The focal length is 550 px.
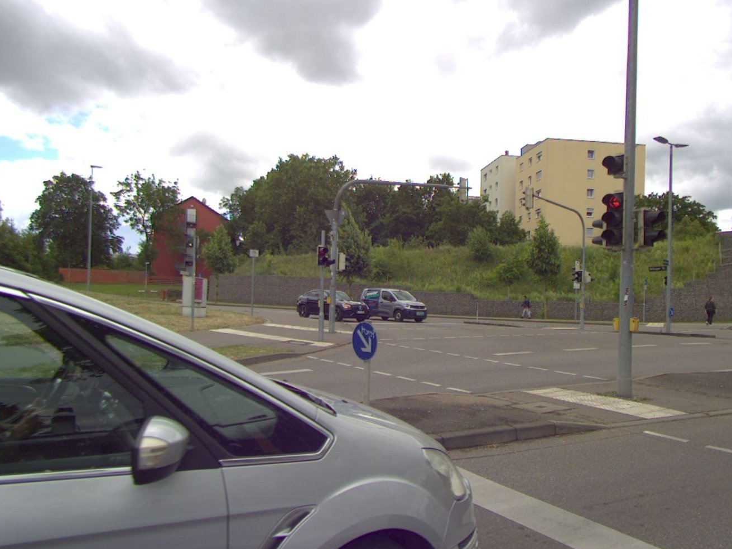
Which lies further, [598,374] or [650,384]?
[598,374]

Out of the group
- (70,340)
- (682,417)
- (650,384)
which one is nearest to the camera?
(70,340)

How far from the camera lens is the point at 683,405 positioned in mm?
7951

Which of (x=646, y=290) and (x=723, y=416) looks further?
(x=646, y=290)

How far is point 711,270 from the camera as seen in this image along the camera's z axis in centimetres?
3891

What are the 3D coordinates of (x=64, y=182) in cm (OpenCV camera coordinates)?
(-4227, -1232, 7633)

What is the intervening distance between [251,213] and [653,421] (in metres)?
74.1

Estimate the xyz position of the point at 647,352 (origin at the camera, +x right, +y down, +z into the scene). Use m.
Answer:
(7.52, 2.03, 14.91)

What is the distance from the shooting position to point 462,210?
65.5 metres

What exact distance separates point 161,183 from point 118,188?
6.51 meters

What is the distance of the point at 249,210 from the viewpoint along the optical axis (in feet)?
260

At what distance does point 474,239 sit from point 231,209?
38922mm

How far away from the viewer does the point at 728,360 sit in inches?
540

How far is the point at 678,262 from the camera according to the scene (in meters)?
42.5

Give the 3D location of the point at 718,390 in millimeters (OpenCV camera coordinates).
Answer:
(5806, 1843, 9201)

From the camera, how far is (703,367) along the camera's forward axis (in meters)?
11.3

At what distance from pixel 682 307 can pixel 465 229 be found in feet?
93.1

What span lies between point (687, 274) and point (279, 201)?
46809 mm

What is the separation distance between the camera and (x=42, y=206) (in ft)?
236

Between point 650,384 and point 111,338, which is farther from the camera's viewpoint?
point 650,384

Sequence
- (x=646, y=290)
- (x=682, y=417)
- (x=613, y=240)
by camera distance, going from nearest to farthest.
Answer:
(x=682, y=417), (x=613, y=240), (x=646, y=290)

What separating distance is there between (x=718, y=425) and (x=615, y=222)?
10.7 ft

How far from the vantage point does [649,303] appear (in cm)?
3885
